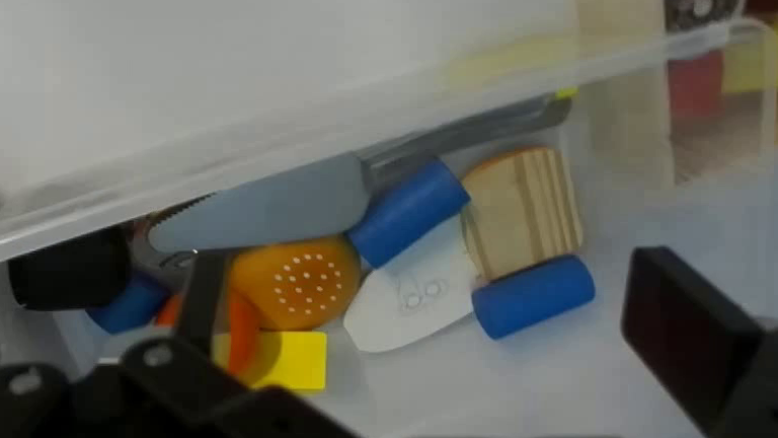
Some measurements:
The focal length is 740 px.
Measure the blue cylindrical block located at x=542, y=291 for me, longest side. 0.07 metres.
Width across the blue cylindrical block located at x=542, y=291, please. 0.03 metres.
